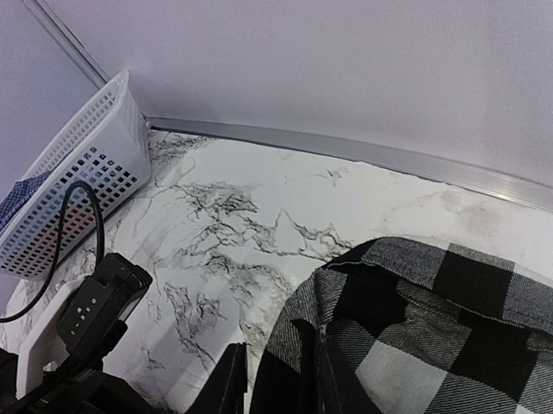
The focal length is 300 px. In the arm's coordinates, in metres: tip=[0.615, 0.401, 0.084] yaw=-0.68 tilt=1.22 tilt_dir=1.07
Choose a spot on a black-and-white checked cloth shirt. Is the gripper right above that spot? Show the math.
Black-and-white checked cloth shirt: at (411, 327)
Where the gripper would land: (288, 361)
Error right in the picture ~ 0.048 m
Error up in the picture ~ 0.013 m
Picture right, in the arm's axes = (cos(yaw), sin(yaw)) = (cos(-0.68), sin(-0.68)) = (0.778, -0.629)
Picture up, in the arm's axes = (-sin(yaw), cos(yaw)) = (0.629, 0.778)
Move = error right * picture right + error up * picture up = 0.048 * (0.778, -0.629) + 0.013 * (0.629, 0.778) = (0.046, -0.020) m
Target = tip + move = (0.615, 0.401) + (0.046, -0.020) = (0.661, 0.381) m
Length of the move = sqrt(0.046**2 + (-0.020)**2) = 0.050 m
Lined up (within 0.02 m)? 0.050 >= 0.02, so no
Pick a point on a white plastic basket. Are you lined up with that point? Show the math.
White plastic basket: at (100, 150)
Where the gripper would land: (288, 361)
Error right in the picture ~ -0.193 m
Error up in the picture ~ 0.208 m
Picture right, in the arm's axes = (cos(yaw), sin(yaw)) = (cos(-0.68), sin(-0.68)) = (0.778, -0.629)
Picture up, in the arm's axes = (-sin(yaw), cos(yaw)) = (0.629, 0.778)
Move = error right * picture right + error up * picture up = -0.193 * (0.778, -0.629) + 0.208 * (0.629, 0.778) = (-0.019, 0.283) m
Target = tip + move = (0.615, 0.401) + (-0.019, 0.283) = (0.596, 0.684) m
Length of the move = sqrt((-0.019)**2 + 0.283**2) = 0.284 m
Lined up (within 0.02 m)? 0.284 >= 0.02, so no
